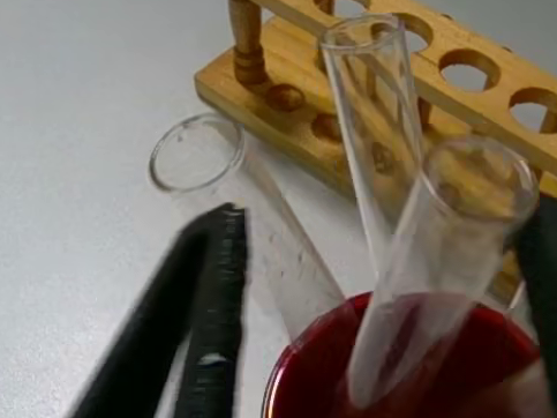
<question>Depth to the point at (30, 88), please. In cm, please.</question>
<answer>About 38.5cm.</answer>
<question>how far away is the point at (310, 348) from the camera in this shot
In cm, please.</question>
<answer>It's 19.9cm away.</answer>
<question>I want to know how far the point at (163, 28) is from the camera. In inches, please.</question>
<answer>Close to 16.4in.</answer>
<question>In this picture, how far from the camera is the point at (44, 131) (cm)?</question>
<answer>36.8cm, roughly.</answer>
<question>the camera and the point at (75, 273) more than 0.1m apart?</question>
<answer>yes</answer>
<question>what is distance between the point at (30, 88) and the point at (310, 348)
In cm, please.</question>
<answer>Around 24.8cm.</answer>
